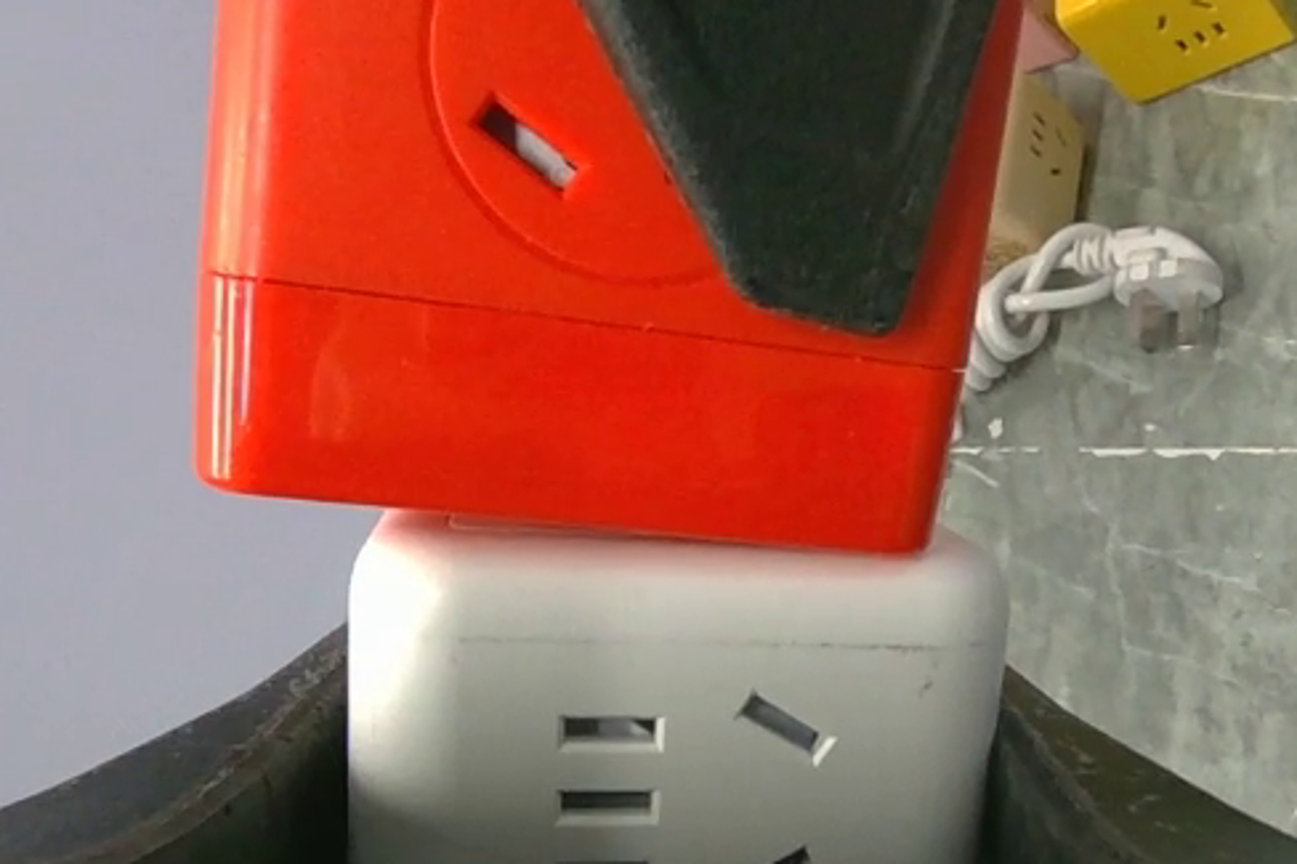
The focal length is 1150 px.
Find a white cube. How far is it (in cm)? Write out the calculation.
Pixel: (676, 724)
Edges: (352, 825), (976, 825)
Apparent size = 976 − 352 = 624 px
Real size ≈ 5.4 cm
Distance = focal length × real size ÷ apparent size = 1150 × 5.4 ÷ 624 = 10.0 cm
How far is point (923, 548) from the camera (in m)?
0.098
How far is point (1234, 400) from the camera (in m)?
0.365
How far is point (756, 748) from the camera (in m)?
0.097
